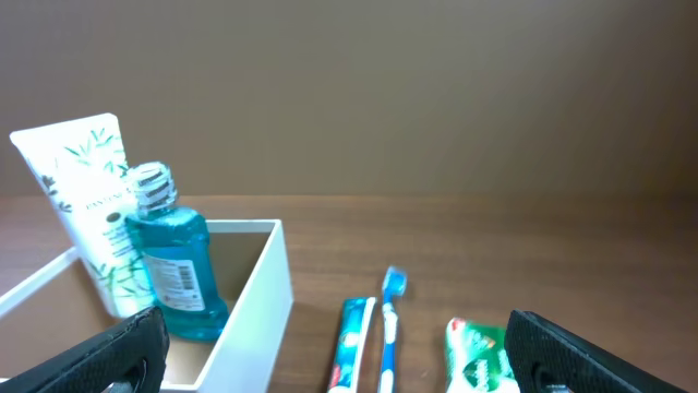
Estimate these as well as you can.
If the robot turned its wrist camera as little as possible so that the white Pantene tube ended up dead centre, would it turn left or right? Format: JSON -> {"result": "left"}
If air were blown at the white Pantene tube from the photo's middle outward, which way would the white Pantene tube be pushed, left or right? Format: JSON -> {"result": "left"}
